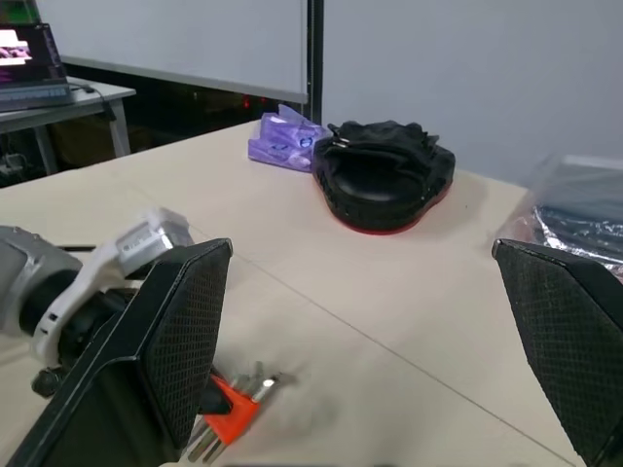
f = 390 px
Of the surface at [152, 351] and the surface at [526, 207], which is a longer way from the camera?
surface at [526, 207]
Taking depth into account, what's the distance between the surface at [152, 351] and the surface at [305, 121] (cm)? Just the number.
65.5
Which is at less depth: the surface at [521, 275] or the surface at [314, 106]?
surface at [521, 275]
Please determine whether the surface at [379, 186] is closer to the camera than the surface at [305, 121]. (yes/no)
Yes.
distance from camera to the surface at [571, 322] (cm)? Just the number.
7.1
